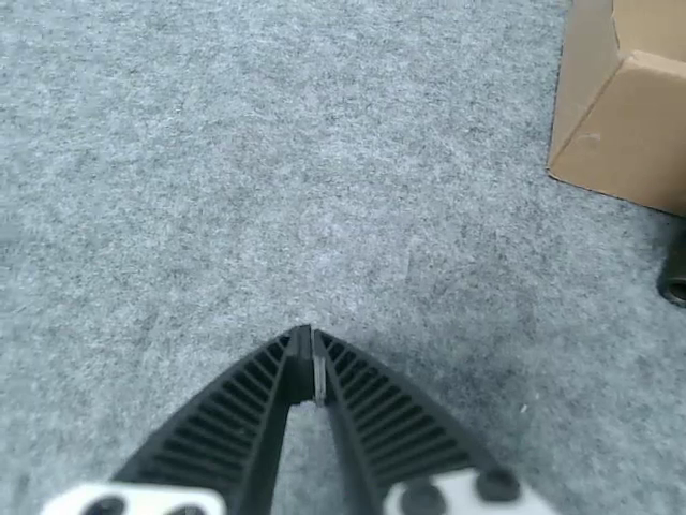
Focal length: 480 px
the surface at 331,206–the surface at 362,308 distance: 50 millimeters
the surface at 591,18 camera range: 227 millimeters
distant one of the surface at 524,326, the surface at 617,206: The surface at 617,206
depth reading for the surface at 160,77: 245 millimeters
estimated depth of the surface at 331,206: 214 millimeters
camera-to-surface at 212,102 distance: 239 millimeters
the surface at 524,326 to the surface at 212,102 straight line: 177 millimeters
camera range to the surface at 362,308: 192 millimeters
